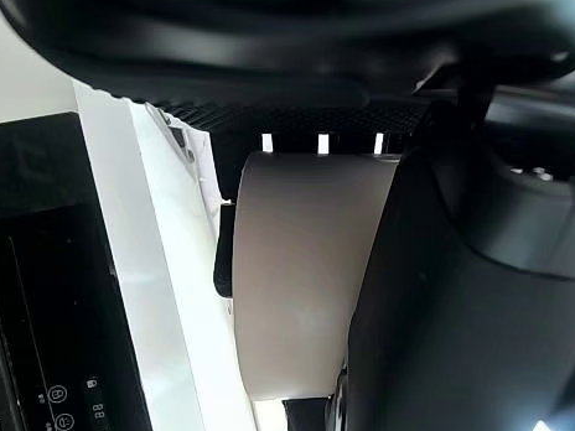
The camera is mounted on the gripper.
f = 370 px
(1) Tell me the distance between the camera and pixel x=167, y=263. Answer in millimeters. No need to be exact. Don't use digits.
Solution: Three hundred forty-one millimetres.
(2) Would you say pixel x=286, y=290 sits under 200 millimetres away from the camera?
Solution: Yes.
(3) For pixel x=105, y=358 and pixel x=444, y=430, whose distance to the camera is larger?
Solution: Pixel x=105, y=358.
(4) Please estimate how far pixel x=283, y=191 lies from pixel x=91, y=390. Answer in millimeters. No need to be exact. Don't use digits.
Solution: Three hundred thirty-eight millimetres.
(5) What depth would a depth sensor at the camera report for pixel x=91, y=390, in millimeters? No need to be exact. Don't use digits.
Solution: Three hundred forty-eight millimetres.
(6) I want to know how far pixel x=105, y=358 is from pixel x=444, y=430. Answer in millimeters. No need to be exact. Don't use digits.
Solution: Three hundred forty-three millimetres.
(7) Please report how much more distance separates the camera from pixel x=283, y=191 than from pixel x=532, y=317. Answer in millimeters. No need to be exact. Don't use digits.
Solution: Forty-five millimetres.
